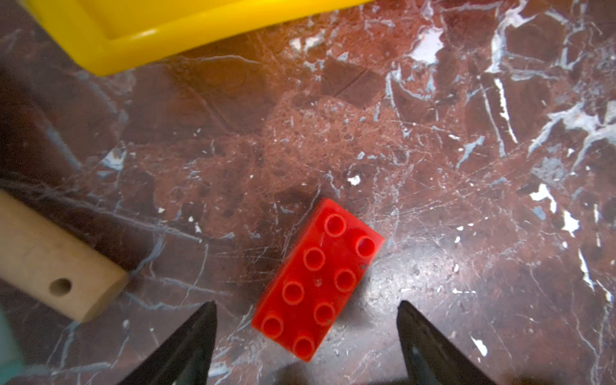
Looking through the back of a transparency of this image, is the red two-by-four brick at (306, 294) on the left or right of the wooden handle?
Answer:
left
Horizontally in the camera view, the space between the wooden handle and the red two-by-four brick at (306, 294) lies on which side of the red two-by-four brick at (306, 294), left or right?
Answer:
left
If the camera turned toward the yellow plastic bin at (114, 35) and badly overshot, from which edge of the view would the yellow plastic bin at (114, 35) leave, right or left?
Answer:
right
